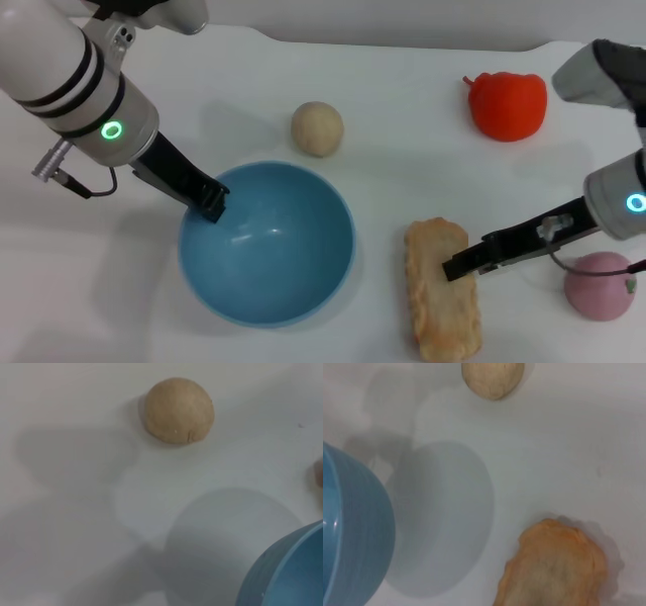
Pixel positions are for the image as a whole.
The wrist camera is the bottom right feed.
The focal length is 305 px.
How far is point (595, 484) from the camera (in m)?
0.228
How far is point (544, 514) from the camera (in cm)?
24.2
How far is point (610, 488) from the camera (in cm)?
22.2
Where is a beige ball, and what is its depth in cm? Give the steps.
Position in the image: (492, 378)
Edge pixels: (465, 381), (519, 381)
Apparent span = 519 − 465 = 54 px
Physical span ≈ 4.8 cm
Depth = focal length × physical span / apparent span = 305 × 4.8 / 54 = 27.1 cm
